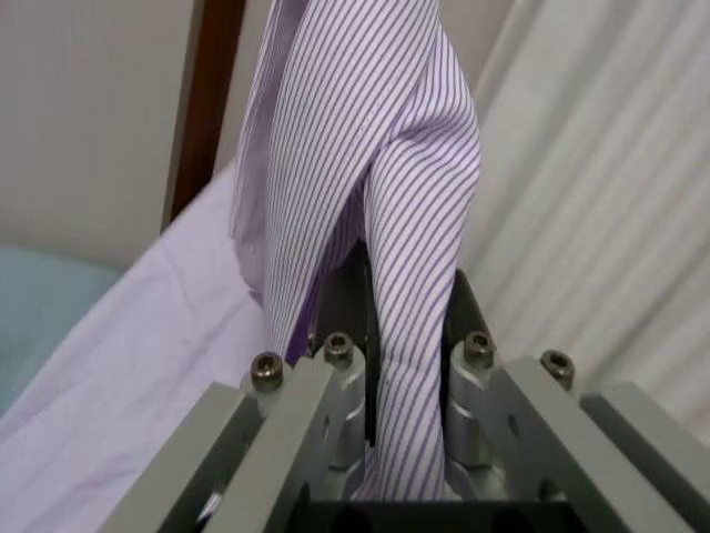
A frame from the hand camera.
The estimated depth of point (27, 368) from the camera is 16.4 in.
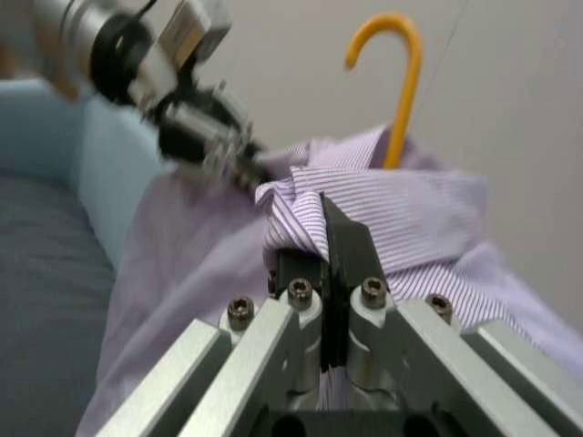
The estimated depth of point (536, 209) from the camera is 21.2 in.
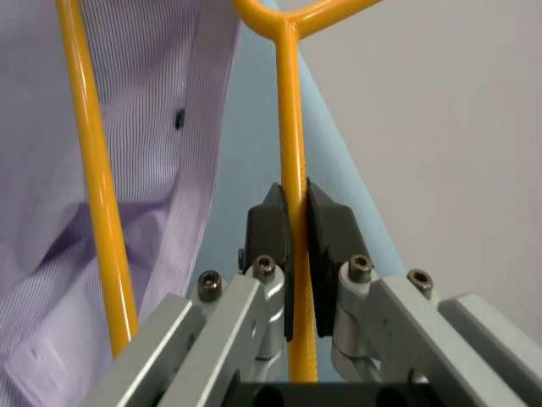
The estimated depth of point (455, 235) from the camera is 22.7 in.
